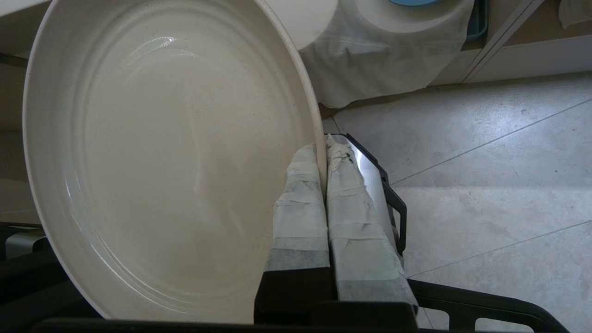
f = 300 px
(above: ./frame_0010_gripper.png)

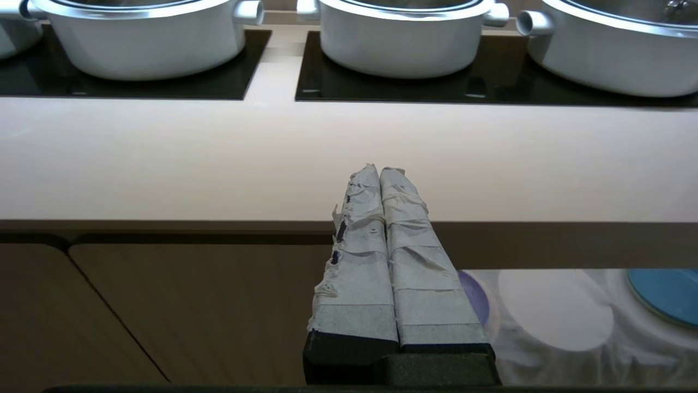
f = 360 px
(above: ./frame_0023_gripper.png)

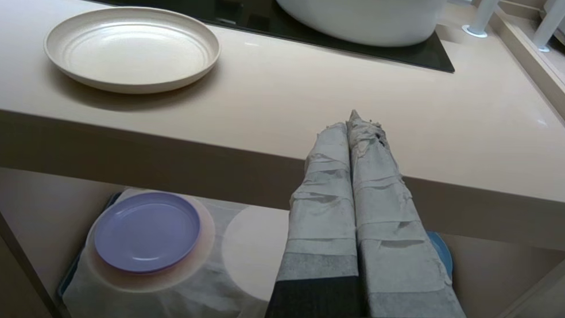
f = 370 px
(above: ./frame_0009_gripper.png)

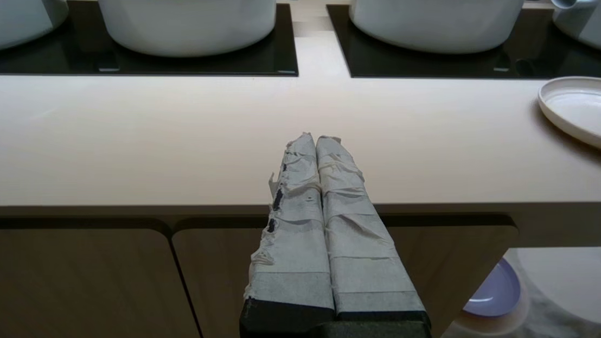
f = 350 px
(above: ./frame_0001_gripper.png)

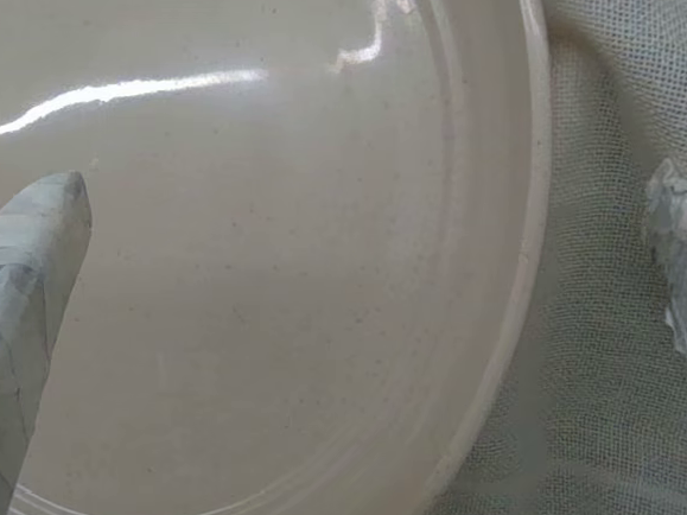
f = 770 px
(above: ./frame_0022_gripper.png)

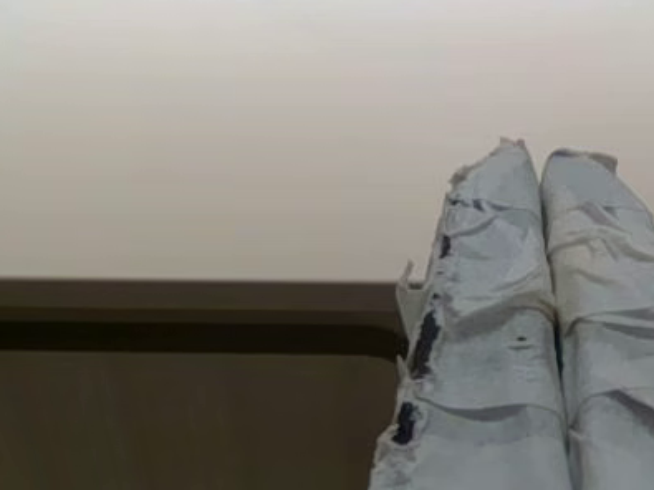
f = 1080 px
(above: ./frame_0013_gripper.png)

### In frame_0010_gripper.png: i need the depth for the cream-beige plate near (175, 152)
178 millimetres

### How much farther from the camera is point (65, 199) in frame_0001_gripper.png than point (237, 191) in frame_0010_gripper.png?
185 millimetres

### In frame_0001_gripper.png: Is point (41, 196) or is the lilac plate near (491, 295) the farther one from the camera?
the lilac plate near (491, 295)

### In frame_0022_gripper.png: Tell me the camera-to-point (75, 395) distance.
157 millimetres

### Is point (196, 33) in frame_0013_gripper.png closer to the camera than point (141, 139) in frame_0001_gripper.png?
nope

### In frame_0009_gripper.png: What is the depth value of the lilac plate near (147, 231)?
785 millimetres

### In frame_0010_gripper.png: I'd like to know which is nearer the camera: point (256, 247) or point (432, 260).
point (256, 247)

